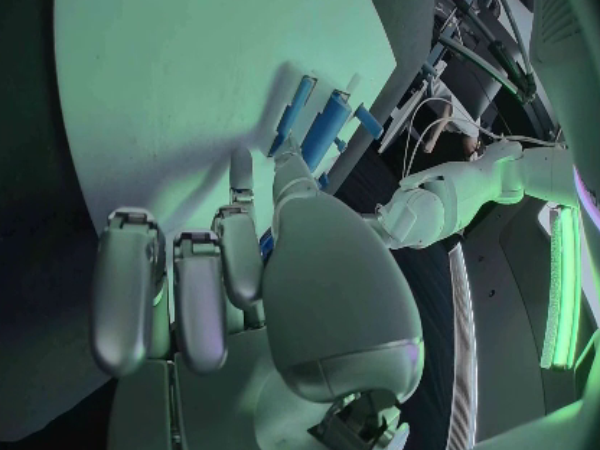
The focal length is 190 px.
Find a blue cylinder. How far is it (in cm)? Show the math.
Position in the image: (328, 124)
Endpoints: (313, 123), (335, 137)
Span in the image = √((335 − 313)² + (137 − 123)²) = 26 px
Actual span ≈ 2.1 cm
Depth = focal length × actual span / span in the image = 190 × 2.1 / 26 = 15.3 cm
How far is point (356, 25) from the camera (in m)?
0.119
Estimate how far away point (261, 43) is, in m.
0.083
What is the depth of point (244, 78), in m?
0.092
